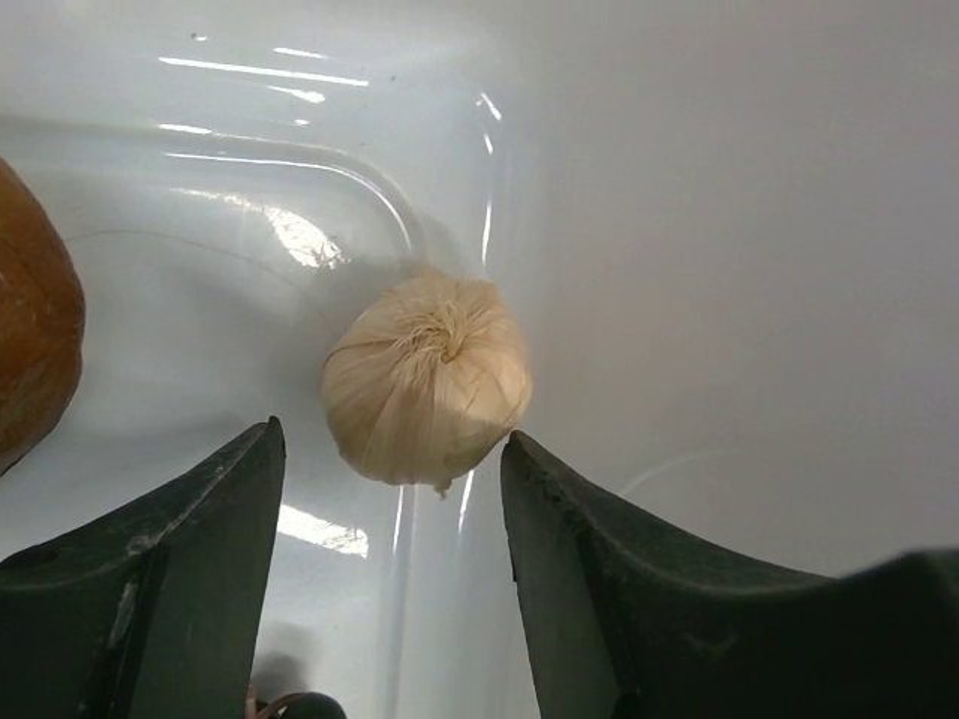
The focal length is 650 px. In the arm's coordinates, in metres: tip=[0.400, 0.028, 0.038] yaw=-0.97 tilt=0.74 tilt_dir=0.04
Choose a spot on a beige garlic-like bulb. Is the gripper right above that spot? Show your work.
Beige garlic-like bulb: pixel (424, 378)
Spot straight below the gripper: (389, 447)
Error right in the image: about 0.000 m
Error up in the image: about 0.021 m
Image right, in the arm's axes = (cos(yaw), sin(yaw)) = (cos(-0.97), sin(-0.97)) = (0.565, -0.825)
Image up, in the arm's axes = (-sin(yaw), cos(yaw)) = (0.825, 0.565)
Move = error right * image right + error up * image up = 0.000 * (0.565, -0.825) + 0.021 * (0.825, 0.565) = (0.017, 0.012) m
New position = tip + move = (0.400, 0.028) + (0.017, 0.012) = (0.417, 0.040) m
Length of the move = sqrt(0.017^2 + 0.012^2) = 0.021 m
Lined up (within 0.02 m)? 0.021 >= 0.02, so no
